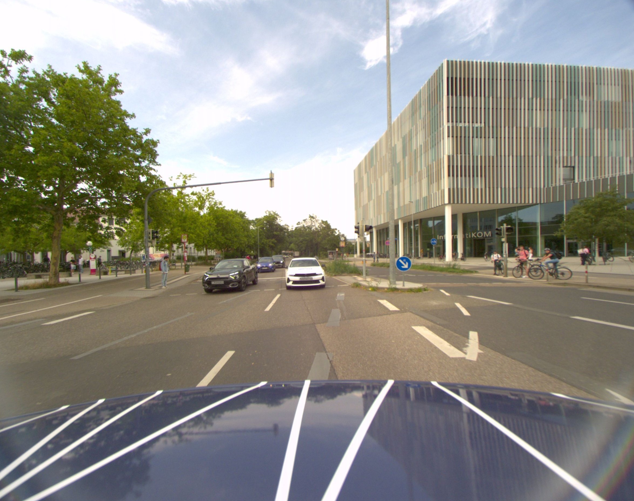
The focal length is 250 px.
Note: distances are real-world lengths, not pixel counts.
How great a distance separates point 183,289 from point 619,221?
30.5 m

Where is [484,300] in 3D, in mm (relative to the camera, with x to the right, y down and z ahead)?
(5521, 1683, 8354)

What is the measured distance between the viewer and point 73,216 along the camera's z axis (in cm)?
1544

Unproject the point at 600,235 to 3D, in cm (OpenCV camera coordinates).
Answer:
(2164, -110, 1979)

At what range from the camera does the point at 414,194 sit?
4360cm

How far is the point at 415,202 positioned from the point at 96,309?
144 feet

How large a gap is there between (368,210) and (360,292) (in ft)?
195

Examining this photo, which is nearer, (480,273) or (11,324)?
(11,324)

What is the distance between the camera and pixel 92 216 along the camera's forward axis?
52.4 feet

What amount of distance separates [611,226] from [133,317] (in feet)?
95.3

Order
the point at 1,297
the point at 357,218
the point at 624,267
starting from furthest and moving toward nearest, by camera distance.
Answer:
the point at 357,218
the point at 624,267
the point at 1,297

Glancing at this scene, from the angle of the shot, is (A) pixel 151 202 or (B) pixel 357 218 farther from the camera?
(B) pixel 357 218

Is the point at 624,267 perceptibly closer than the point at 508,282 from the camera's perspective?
No

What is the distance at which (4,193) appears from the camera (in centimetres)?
1078

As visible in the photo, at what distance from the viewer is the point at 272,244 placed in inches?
2995

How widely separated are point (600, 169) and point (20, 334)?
60578mm

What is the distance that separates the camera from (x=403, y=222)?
5744 cm

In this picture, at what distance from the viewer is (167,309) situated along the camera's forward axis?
27.0ft

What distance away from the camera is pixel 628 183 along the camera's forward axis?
103ft

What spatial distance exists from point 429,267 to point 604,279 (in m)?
10.8

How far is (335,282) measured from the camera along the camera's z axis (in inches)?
538

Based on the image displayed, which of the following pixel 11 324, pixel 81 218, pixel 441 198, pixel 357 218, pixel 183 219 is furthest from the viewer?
pixel 357 218

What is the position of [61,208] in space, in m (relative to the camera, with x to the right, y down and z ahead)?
(-14.35, -2.37, 13.35)
